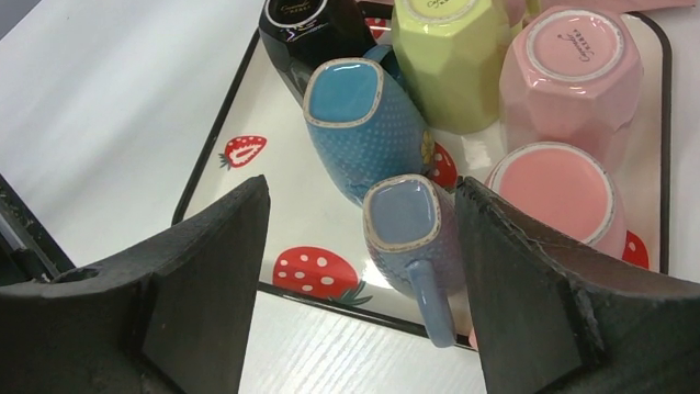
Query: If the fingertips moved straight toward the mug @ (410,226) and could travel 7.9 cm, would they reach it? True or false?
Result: False.
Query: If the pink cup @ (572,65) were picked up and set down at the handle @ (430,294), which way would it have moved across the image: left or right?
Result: Left.
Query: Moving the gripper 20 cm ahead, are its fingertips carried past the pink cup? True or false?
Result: True.
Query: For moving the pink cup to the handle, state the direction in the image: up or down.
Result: Down.
